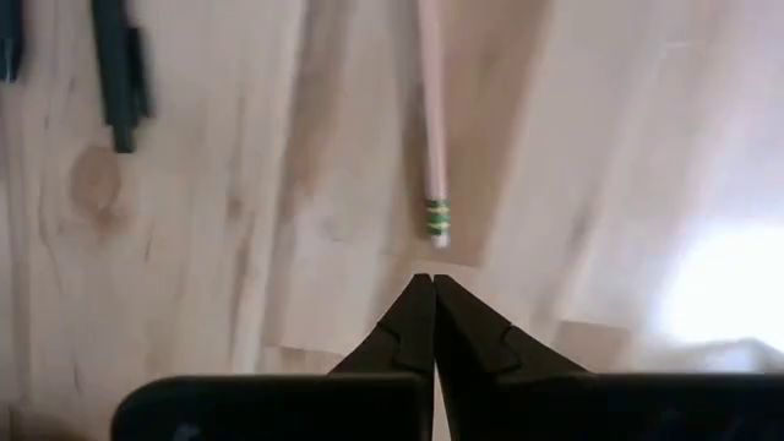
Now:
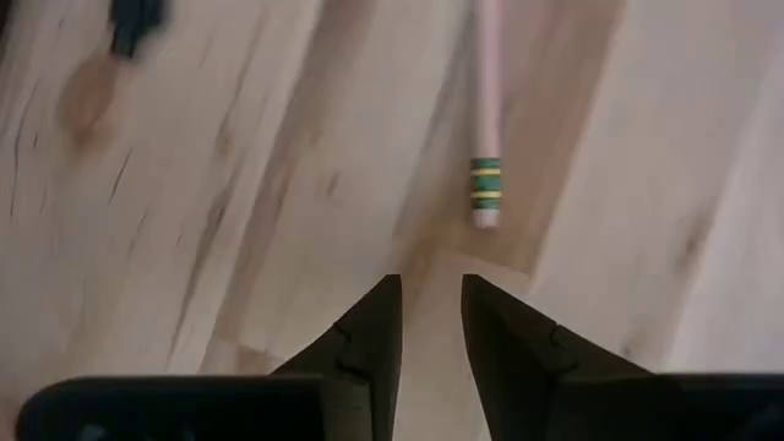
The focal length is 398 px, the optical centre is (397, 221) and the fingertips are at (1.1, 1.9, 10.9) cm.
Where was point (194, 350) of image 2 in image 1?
[248, 355]
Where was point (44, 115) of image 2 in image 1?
[61, 206]
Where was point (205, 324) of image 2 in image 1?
[251, 336]
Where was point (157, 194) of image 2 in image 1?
[187, 252]
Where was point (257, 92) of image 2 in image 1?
[253, 161]
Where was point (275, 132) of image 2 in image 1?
[275, 192]
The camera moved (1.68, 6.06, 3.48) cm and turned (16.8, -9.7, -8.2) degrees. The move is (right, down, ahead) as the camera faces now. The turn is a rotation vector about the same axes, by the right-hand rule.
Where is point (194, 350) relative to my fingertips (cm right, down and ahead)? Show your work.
Match in image 1: (248, 355)
Lens distortion: small
With the camera's turn undone = (248, 355) rotated by (-16.8, 9.7, 8.2) degrees = (278, 469)
Parallax in y = 469 - 350 = 119 px
Pixels from centre = 469 - 221 = 248 px
Depth = (focal length × move down - pixels from centre × move ahead) / parallax = (398 × 6.06 - 248 × 3.48) / 119 = (2411.88 - 863.04) / 119 = 1548.84 / 119 = 13.0 cm
Right of the camera = (x - centre x) × depth / focal length = (194 - 397) × 13.0 / 398 = -6.6 cm
Down from the camera = (y - centre y) × depth / focal length = (350 - 221) × 13.0 / 398 = 4.2 cm
Offset = (right, down, depth) - fingertips = (-6.6, 4.2, 13.0) - (1.1, 1.9, 10.9) = (-7.7, 2.3, 2.1) cm
Between the fingers? no
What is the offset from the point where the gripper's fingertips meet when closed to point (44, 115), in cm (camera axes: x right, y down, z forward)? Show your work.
Match in image 1: (61, 206)
Lens distortion: small
With the camera's turn undone = (61, 206) rotated by (-16.8, 9.7, 8.2) degrees = (156, 280)
Parallax in y = 280 - 115 = 165 px
Pixels from centre = 280 - 221 = 59 px
Depth = (focal length × move down - pixels from centre × move ahead) / parallax = (398 × 6.06 - 59 × 3.48) / 165 = (2411.88 - 205.32) / 165 = 2206.56 / 165 = 13.4 cm
Right of the camera ≈ -12.1 cm
Down from the camera ≈ -3.6 cm
Offset = (right, down, depth) - fingertips = (-12.1, -3.6, 13.4) - (1.1, 1.9, 10.9) = (-13.2, -5.5, 2.5) cm
Between the fingers? no
